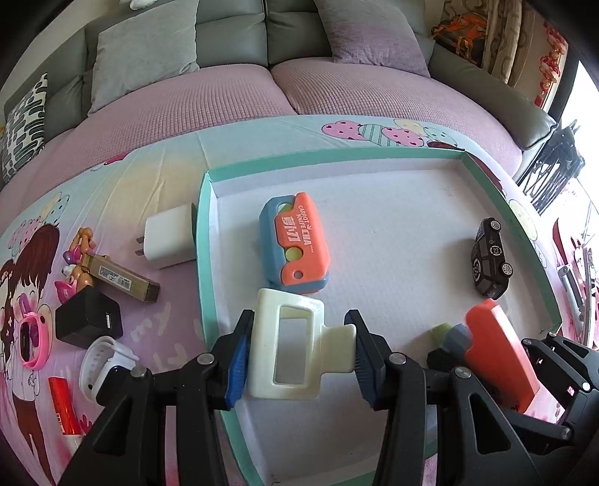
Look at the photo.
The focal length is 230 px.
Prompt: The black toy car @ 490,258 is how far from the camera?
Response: The depth is 13.5 cm.

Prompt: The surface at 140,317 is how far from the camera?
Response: The depth is 13.9 cm.

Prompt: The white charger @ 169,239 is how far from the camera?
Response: The depth is 14.6 cm.

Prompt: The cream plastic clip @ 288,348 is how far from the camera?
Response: The depth is 12.8 cm.

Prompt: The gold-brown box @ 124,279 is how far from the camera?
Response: The depth is 13.1 cm.

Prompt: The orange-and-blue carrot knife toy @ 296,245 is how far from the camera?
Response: The depth is 14.2 cm.

